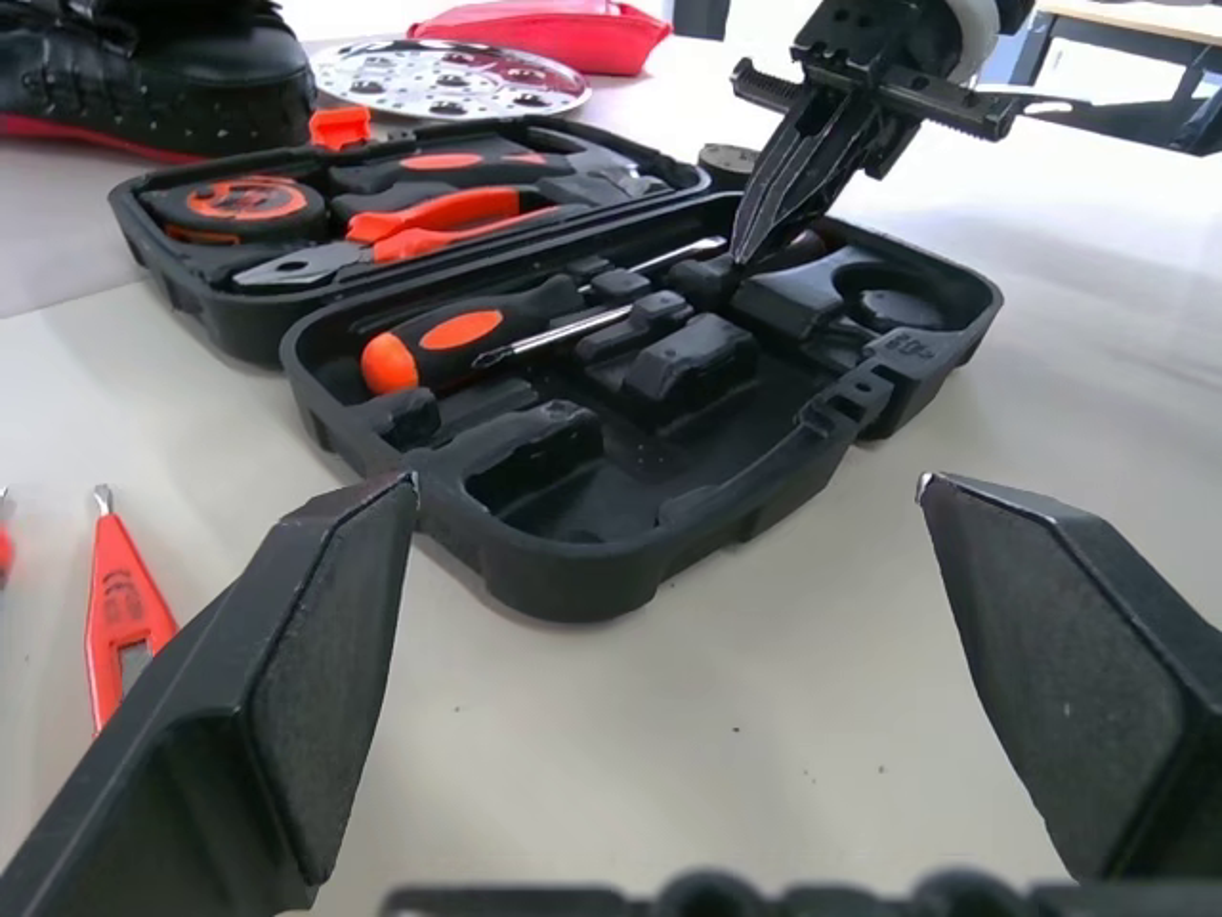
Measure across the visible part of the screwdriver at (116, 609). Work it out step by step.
Real span ≈ 1.8 cm
Edge pixels: (88, 609), (167, 609)
Span in the image = 167 - 88 = 79 px
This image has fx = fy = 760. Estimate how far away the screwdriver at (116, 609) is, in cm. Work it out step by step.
Distance = focal length * real span / span in the image = 760 * 1.8 / 79 = 17.3 cm
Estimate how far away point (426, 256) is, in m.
0.27
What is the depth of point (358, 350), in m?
0.24
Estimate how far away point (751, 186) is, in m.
0.30
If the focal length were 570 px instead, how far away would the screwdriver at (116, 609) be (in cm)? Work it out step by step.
Distance = focal length * real span / span in the image = 570 * 1.8 / 79 = 13.0 cm
